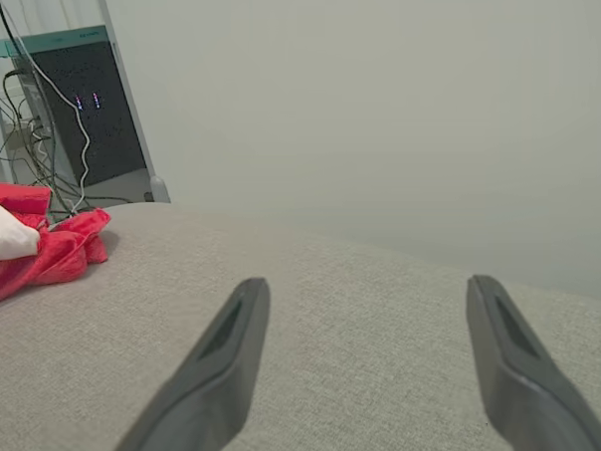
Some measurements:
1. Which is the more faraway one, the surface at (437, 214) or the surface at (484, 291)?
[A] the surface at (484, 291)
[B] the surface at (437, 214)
B
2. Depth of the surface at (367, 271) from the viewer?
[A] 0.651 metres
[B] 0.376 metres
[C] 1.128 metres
B
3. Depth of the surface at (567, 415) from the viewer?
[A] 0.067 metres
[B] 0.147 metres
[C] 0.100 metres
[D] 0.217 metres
A
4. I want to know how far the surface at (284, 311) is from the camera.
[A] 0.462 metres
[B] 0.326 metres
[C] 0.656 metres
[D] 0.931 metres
B
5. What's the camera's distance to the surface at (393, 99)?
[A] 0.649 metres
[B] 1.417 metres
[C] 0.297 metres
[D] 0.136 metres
A
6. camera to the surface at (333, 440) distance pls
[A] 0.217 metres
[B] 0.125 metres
A
